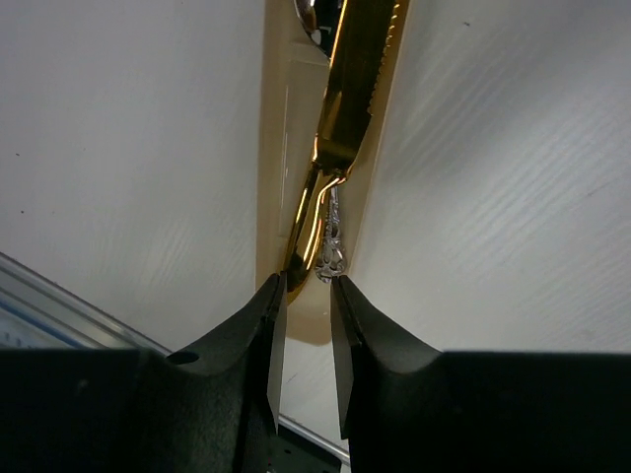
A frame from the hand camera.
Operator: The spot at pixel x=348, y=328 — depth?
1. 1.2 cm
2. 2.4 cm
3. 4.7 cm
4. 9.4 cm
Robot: 4.
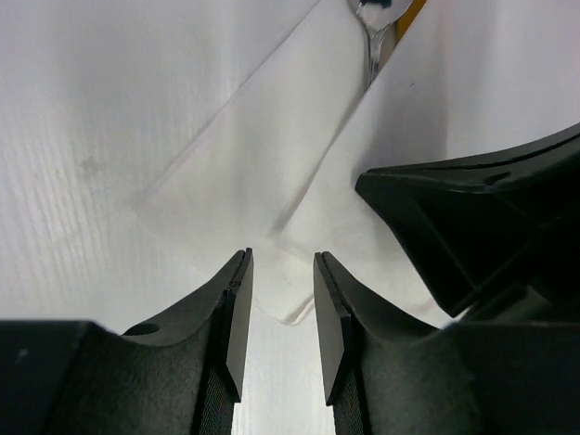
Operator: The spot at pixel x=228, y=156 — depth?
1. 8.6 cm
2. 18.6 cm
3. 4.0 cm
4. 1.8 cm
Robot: 2.
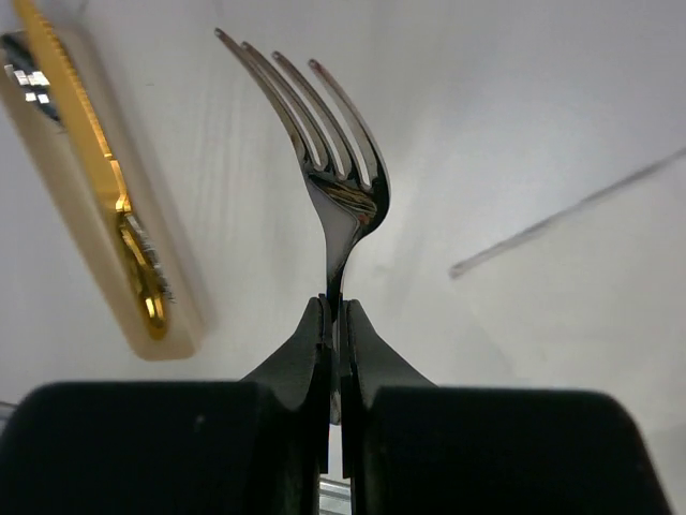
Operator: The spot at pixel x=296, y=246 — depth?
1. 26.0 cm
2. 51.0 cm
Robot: 1.
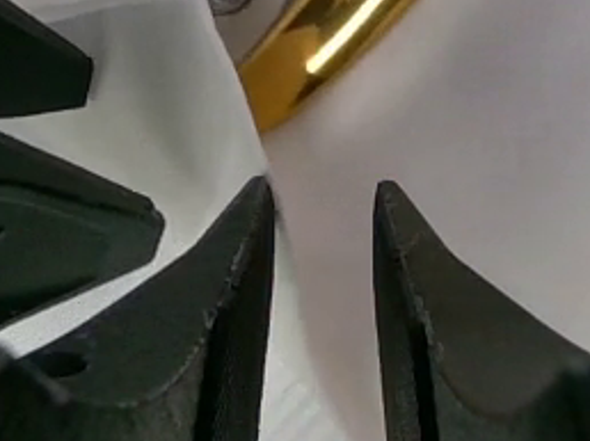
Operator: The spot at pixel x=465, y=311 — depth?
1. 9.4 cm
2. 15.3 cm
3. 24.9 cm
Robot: 1.
